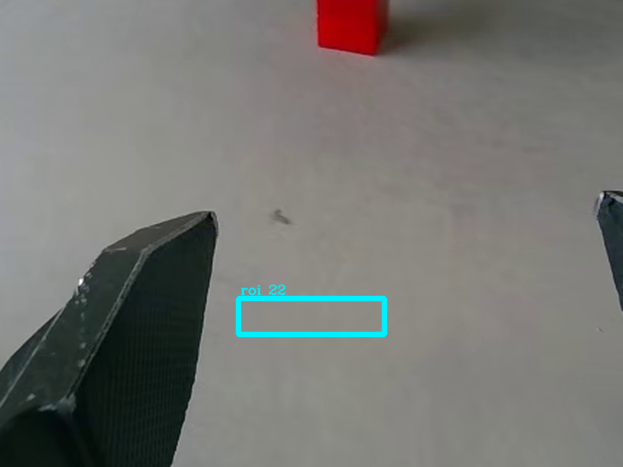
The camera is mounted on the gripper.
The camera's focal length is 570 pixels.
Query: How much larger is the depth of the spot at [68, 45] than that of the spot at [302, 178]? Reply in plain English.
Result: Something like 6.7 cm.
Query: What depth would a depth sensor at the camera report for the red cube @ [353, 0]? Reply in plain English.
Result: Maybe 26.3 cm.
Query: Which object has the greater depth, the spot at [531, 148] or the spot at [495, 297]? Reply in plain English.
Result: Farther: the spot at [531, 148]
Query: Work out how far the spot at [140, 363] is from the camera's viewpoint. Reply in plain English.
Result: Close to 7.4 cm.
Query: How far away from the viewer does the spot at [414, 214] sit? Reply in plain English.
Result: Depth: 21.0 cm.
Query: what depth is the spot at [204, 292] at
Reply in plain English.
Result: It's roughly 10.1 cm from the lens.
